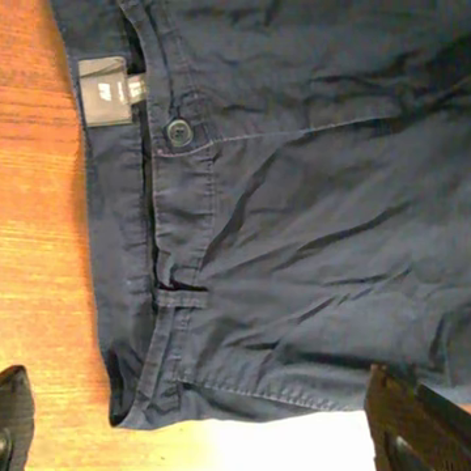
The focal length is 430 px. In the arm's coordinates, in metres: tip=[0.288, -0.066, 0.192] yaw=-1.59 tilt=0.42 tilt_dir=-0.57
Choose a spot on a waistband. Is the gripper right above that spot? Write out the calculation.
Waistband: at (126, 262)
Where the gripper would land: (133, 258)
Offset right in the picture ≈ -0.006 m
Offset up in the picture ≈ -0.003 m
Picture right, in the arm's axes = (cos(yaw), sin(yaw)) = (cos(-1.59), sin(-1.59)) = (-0.019, -1.000)
Picture up, in the arm's axes = (-sin(yaw), cos(yaw)) = (1.000, -0.019)
Move = offset right × picture right + offset up × picture up = -0.006 × (-0.019, -1.000) + (-0.003) × (1.000, -0.019) = (-0.003, 0.006) m
Target = tip + move = (0.288, -0.066) + (-0.003, 0.006) = (0.285, -0.060) m
Distance to move = √((-0.003)² + 0.006²) = 0.007 m
Lined up (within 0.02 m)? 0.007 < 0.02, so yes
